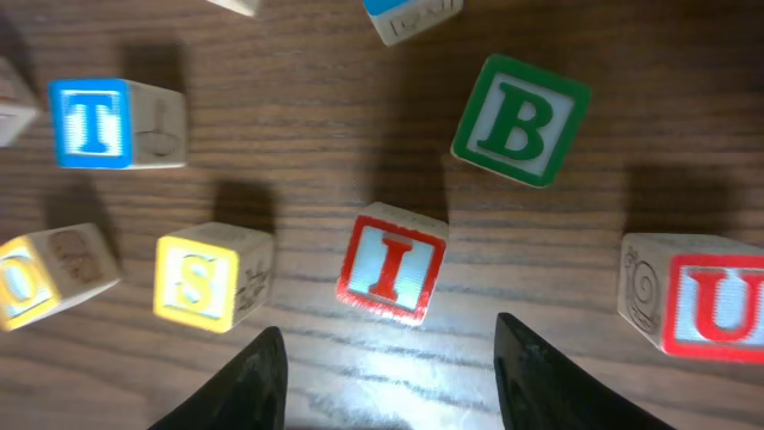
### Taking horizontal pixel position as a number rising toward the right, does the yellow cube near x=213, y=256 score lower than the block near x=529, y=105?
yes

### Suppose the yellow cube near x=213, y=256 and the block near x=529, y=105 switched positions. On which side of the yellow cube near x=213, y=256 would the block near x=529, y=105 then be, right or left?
left

